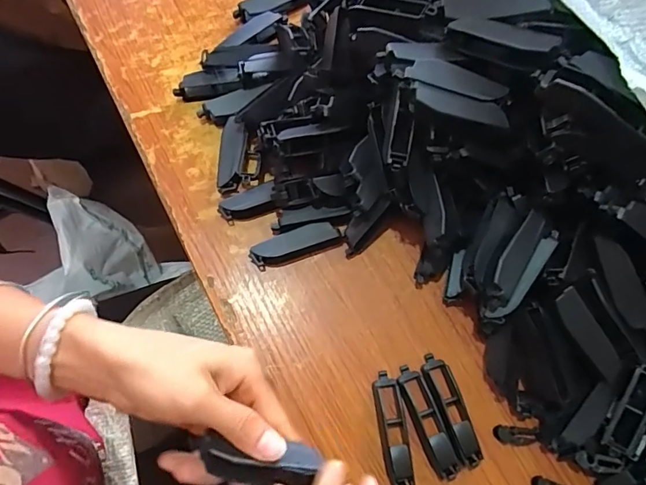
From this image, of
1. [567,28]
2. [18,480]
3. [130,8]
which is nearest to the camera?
[18,480]

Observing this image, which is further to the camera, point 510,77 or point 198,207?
point 198,207

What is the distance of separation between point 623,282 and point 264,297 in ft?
0.827

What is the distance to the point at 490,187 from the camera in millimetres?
332

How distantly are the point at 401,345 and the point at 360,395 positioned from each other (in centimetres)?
4.9

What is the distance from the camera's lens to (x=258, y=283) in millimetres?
353

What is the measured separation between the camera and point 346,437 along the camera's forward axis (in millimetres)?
322

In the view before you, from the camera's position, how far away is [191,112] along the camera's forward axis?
398 mm

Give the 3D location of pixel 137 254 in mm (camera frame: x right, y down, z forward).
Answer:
(-280, 19, 677)

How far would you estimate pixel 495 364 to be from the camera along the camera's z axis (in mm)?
322

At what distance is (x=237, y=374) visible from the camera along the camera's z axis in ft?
0.839

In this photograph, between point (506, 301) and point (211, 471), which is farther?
point (506, 301)

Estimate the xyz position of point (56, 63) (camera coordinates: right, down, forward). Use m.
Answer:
(-0.322, -0.216, 0.543)

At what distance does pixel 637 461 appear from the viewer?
0.963 ft

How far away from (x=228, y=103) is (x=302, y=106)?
7.1cm

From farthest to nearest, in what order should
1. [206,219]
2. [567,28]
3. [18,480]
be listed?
1. [206,219]
2. [567,28]
3. [18,480]

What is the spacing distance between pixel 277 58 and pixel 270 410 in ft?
0.933

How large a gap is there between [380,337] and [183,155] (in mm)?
224

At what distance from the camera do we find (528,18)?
0.281 metres

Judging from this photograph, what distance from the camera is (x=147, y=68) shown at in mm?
409

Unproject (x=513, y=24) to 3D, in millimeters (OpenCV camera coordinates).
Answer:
(121, -139, 285)

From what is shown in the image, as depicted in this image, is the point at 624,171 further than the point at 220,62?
No

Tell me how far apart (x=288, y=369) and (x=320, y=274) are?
0.077 meters
